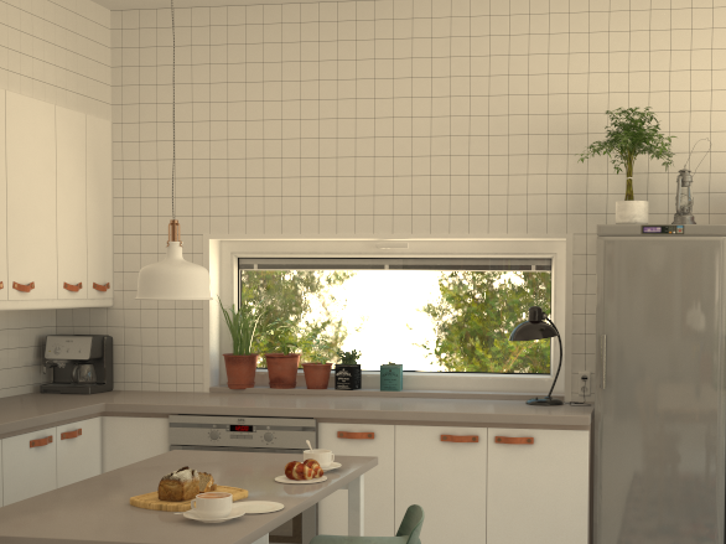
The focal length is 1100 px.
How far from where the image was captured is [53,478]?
4887 mm

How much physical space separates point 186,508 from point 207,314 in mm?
2773

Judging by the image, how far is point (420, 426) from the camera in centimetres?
488

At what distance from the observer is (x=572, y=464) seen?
15.4ft

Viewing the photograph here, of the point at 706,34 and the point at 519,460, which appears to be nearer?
the point at 519,460

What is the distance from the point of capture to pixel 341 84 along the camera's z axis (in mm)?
5582

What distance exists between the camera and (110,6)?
5.84m

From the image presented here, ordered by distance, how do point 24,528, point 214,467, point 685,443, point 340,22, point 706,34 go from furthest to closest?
point 340,22
point 706,34
point 685,443
point 214,467
point 24,528

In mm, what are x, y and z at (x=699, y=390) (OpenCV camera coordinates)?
(1443, 509, 4596)

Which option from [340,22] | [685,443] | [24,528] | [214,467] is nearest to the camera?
[24,528]

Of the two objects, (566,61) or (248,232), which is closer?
(566,61)

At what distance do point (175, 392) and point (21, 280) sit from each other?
1.05 metres

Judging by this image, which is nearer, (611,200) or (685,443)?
(685,443)

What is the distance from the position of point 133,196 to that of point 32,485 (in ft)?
5.68

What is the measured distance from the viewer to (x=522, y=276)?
18.1 ft

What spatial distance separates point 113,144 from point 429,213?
5.64 feet

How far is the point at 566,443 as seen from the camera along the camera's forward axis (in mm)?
4707

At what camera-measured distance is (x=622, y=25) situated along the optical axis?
521 cm

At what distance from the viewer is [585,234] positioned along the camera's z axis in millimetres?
5244

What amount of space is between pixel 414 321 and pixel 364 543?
2.22m

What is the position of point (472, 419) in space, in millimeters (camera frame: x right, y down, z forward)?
(481, 648, 4787)

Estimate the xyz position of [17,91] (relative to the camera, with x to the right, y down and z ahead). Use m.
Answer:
(-1.52, -0.80, 5.10)

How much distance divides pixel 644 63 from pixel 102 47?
274 cm
